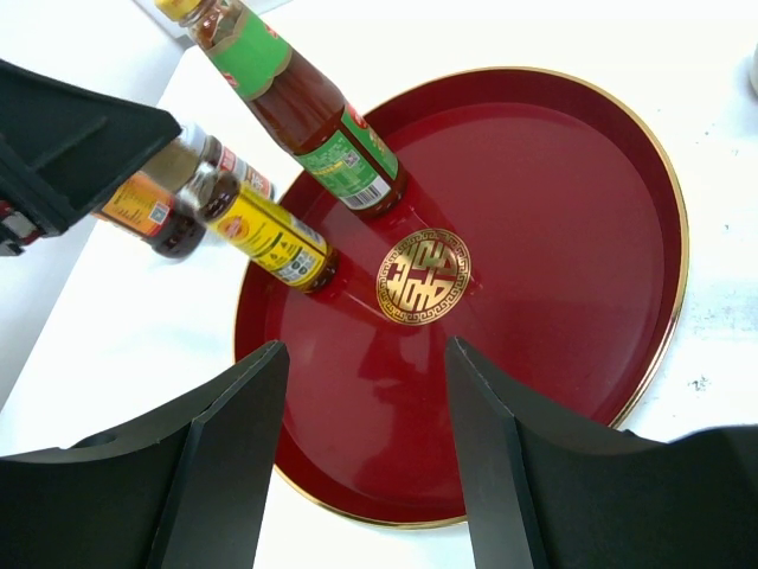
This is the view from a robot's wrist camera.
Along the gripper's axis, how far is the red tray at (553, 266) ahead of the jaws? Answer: 3.8in along the approach axis.
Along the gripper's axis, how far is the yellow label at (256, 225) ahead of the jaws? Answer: 5.5in along the approach axis.
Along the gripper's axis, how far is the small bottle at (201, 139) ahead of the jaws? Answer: 10.2in along the approach axis.
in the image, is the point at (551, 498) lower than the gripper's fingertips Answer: Yes.
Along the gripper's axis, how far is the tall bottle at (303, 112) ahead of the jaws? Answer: 6.8in along the approach axis.
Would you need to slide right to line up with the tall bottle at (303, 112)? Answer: No.
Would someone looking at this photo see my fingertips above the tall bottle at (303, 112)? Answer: No.
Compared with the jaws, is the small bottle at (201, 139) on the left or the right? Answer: Hmm, left.
